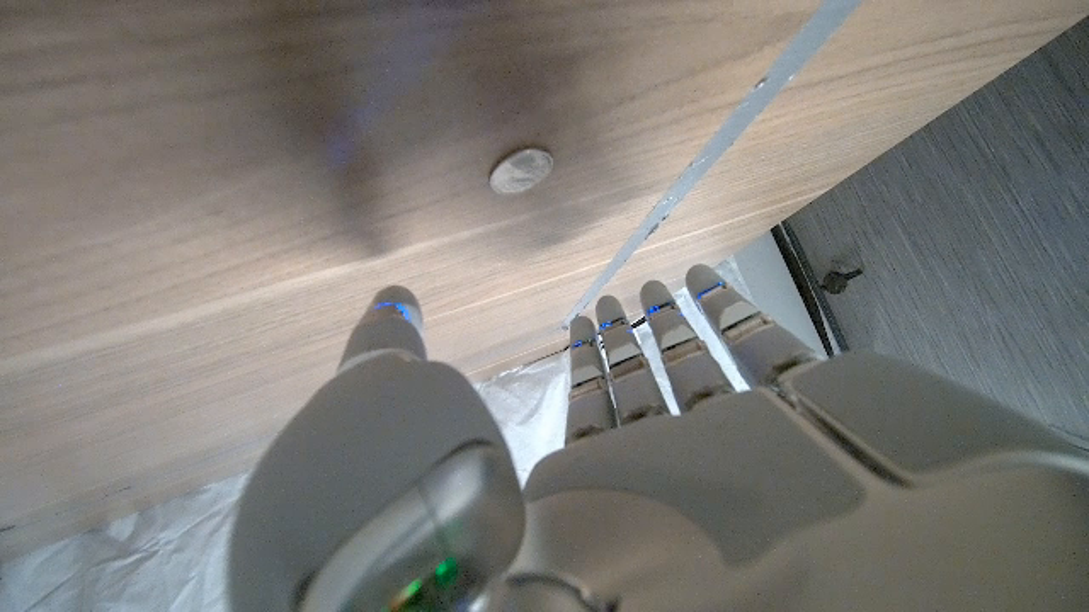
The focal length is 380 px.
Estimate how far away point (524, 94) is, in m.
0.102
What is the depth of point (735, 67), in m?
0.126
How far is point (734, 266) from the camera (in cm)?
82.6
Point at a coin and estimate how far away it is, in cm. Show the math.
Position in the image: (521, 167)
Endpoints: (490, 186), (552, 155)
Apparent span = sqrt((552 - 490)^2 + (186 - 155)^2) = 69 px
True span: about 2.4 cm
Distance from the camera = focal length * true span / apparent span = 380 * 2.4 / 69 = 13.2 cm
